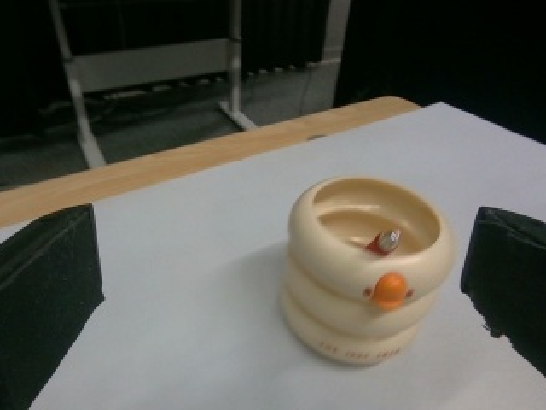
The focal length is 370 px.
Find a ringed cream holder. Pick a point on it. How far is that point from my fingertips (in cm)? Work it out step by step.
Where the fingertips would meet: pixel (277, 230), depth ≈ 11.4 cm
Ringed cream holder: pixel (357, 292), depth ≈ 20.5 cm
Ahead = object depth − fingertip depth = 20.5 − 11.4 = 9.1 cm
Right of the fingertips ≈ 5.2 cm
Down from the fingertips ≈ 4.1 cm
Straight-line distance = √(ahead² + right² + down²) = √(9.1² + 5.2² + 4.1²) = 11.3 cm
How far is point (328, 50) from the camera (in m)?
2.779
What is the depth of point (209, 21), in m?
2.068
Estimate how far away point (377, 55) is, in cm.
142.9
